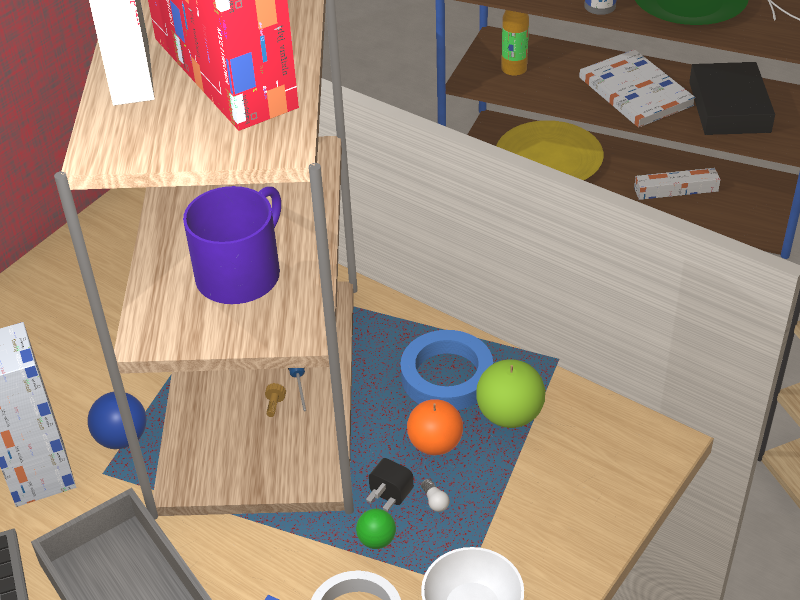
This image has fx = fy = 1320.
1. Tell me if the bolt at (274, 397) is beyond 2 metres from the camera.
A. Yes B. No
B
2. Tell me if the point at (237, 4) is beyond 0.5 metres from the camera.
A. Yes B. No
A
3. Tell me if the point at (20, 85) is beyond 3 metres from the camera.
A. No B. Yes
A
4. Tell me if the bulb at (435, 496) is beyond 2.3 metres from the camera.
A. Yes B. No
B
5. Tell me if the ball at (111, 423) is beyond 1 metre from the camera.
A. Yes B. No
A
6. Tell me if the point at (309, 333) is beyond 0.84 metres from the camera.
A. Yes B. No
A
